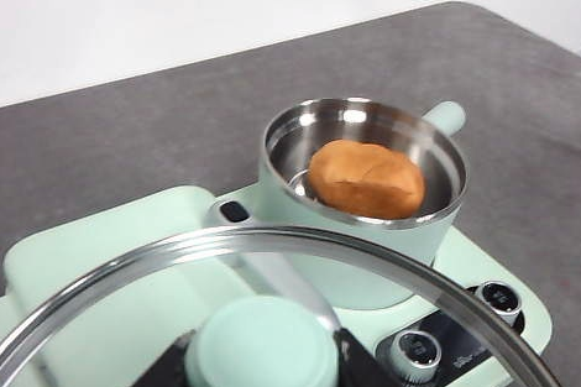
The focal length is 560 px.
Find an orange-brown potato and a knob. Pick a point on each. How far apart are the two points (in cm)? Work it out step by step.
Orange-brown potato: at (367, 179), depth ≈ 41.8 cm
Knob: at (414, 346), depth ≈ 38.0 cm
Difference in the image plane ≈ 11.8 cm
Depth difference = 41.8 - 38.0 = 3.8 cm
Distance = √(difference in the image plane² + depth difference²) = √(11.8² + 3.8²) = 12.4 cm
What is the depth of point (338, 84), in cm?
78.1
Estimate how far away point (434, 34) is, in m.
0.925
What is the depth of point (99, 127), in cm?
65.6
